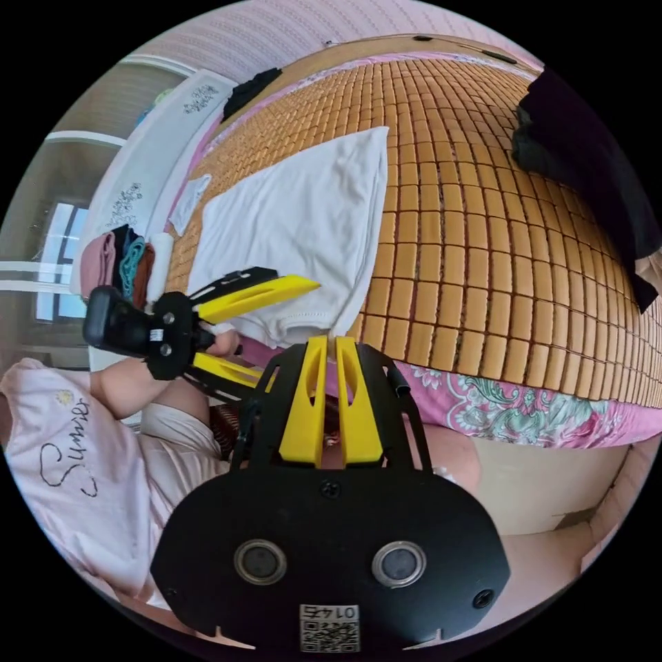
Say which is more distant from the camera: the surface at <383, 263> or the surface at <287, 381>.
the surface at <383, 263>

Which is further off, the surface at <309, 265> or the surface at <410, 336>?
the surface at <309, 265>

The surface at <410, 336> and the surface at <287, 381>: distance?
12.8 cm

